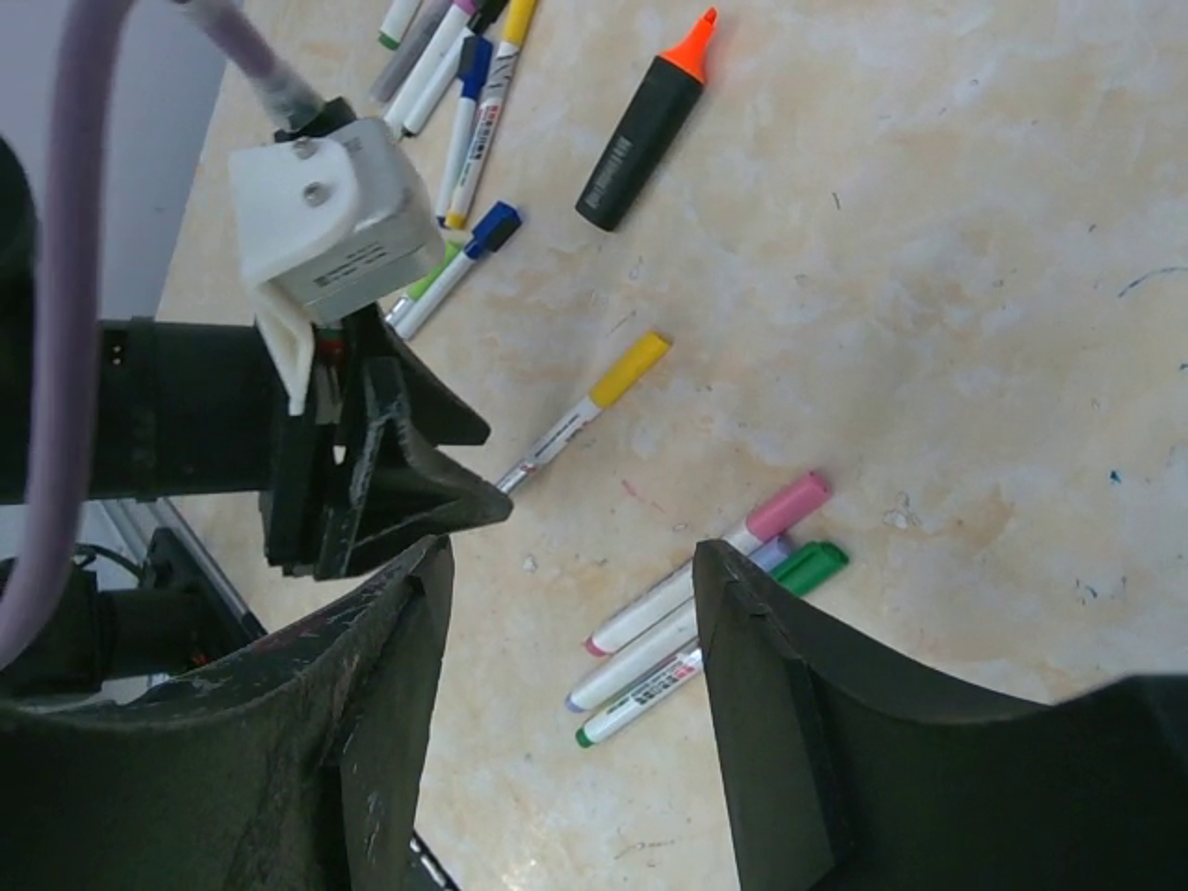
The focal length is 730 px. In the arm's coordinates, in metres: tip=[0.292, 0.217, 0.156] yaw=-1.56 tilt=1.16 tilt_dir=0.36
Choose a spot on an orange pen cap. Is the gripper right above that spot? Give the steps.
Orange pen cap: pixel (687, 54)
Spot straight below the gripper: (813, 561)
Offset right in the picture ≈ -0.040 m
Offset up in the picture ≈ 0.209 m
Picture right, in the arm's axes = (cos(yaw), sin(yaw)) = (cos(-1.56), sin(-1.56)) = (0.011, -1.000)
Picture up, in the arm's axes = (-sin(yaw), cos(yaw)) = (1.000, 0.011)
Move = offset right · picture right + offset up · picture up = -0.040 · (0.011, -1.000) + 0.209 · (1.000, 0.011) = (0.209, 0.042) m
Goal = tip + move = (0.292, 0.217) + (0.209, 0.042) = (0.501, 0.259) m
Distance to move = √(0.209² + 0.042²) = 0.213 m
Lined up (within 0.02 m)? 0.213 ≥ 0.02, so no
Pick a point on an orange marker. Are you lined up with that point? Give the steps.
Orange marker: pixel (665, 97)
Spot straight below the gripper: (813, 561)
Offset right in the picture ≈ -0.050 m
Offset up in the picture ≈ 0.193 m
Picture right, in the arm's axes = (cos(yaw), sin(yaw)) = (cos(-1.56), sin(-1.56)) = (0.011, -1.000)
Picture up, in the arm's axes = (-sin(yaw), cos(yaw)) = (1.000, 0.011)
Move = offset right · picture right + offset up · picture up = -0.050 · (0.011, -1.000) + 0.193 · (1.000, 0.011) = (0.192, 0.052) m
Goal = tip + move = (0.292, 0.217) + (0.192, 0.052) = (0.484, 0.269) m
Distance to move = √(0.192² + 0.052²) = 0.199 m
Lined up (within 0.02 m)? 0.199 ≥ 0.02, so no
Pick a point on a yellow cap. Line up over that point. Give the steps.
Yellow cap: pixel (650, 348)
Spot straight below the gripper: (813, 561)
Offset right in the picture ≈ -0.066 m
Offset up in the picture ≈ 0.089 m
Picture right, in the arm's axes = (cos(yaw), sin(yaw)) = (cos(-1.56), sin(-1.56)) = (0.011, -1.000)
Picture up, in the arm's axes = (-sin(yaw), cos(yaw)) = (1.000, 0.011)
Move = offset right · picture right + offset up · picture up = -0.066 · (0.011, -1.000) + 0.089 · (1.000, 0.011) = (0.088, 0.067) m
Goal = tip + move = (0.292, 0.217) + (0.088, 0.067) = (0.380, 0.284) m
Distance to move = √(0.088² + 0.067²) = 0.111 m
Lined up to begin with (within 0.02 m)? 0.111 ≥ 0.02, so no
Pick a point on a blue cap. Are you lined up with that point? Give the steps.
Blue cap: pixel (496, 227)
Spot straight below the gripper: (813, 561)
Offset right in the picture ≈ -0.154 m
Offset up in the picture ≈ 0.168 m
Picture right, in the arm's axes = (cos(yaw), sin(yaw)) = (cos(-1.56), sin(-1.56)) = (0.011, -1.000)
Picture up, in the arm's axes = (-sin(yaw), cos(yaw)) = (1.000, 0.011)
Move = offset right · picture right + offset up · picture up = -0.154 · (0.011, -1.000) + 0.168 · (1.000, 0.011) = (0.166, 0.156) m
Goal = tip + move = (0.292, 0.217) + (0.166, 0.156) = (0.458, 0.373) m
Distance to move = √(0.166² + 0.156²) = 0.228 m
Lined up (within 0.02 m)? 0.228 ≥ 0.02, so no
